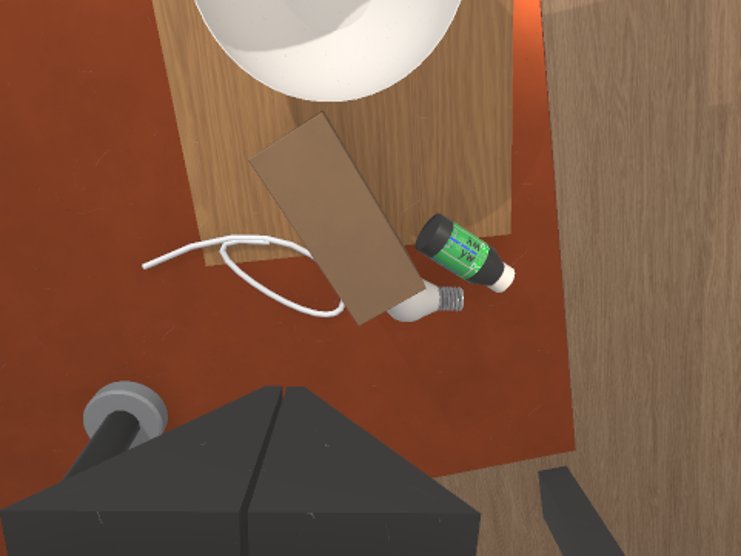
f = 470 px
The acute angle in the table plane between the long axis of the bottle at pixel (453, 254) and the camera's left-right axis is 34°.
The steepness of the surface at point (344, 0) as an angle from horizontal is 0°.
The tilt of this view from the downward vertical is 21°.
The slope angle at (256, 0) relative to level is 40°.
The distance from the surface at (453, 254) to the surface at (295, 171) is 184 mm.
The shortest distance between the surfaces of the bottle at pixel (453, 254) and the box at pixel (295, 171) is 9 mm.
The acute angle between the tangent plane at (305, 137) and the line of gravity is 90°.
